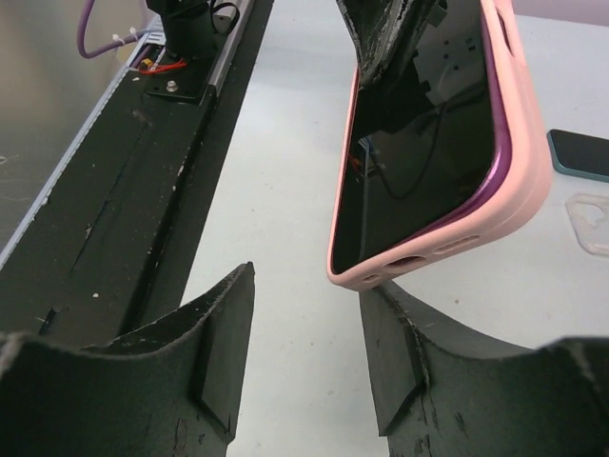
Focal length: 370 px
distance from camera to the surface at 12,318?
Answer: roughly 11.8 inches
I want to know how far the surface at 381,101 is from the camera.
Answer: roughly 5.6 inches
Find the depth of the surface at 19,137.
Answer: roughly 16.1 inches
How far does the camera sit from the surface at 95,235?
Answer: roughly 13.6 inches
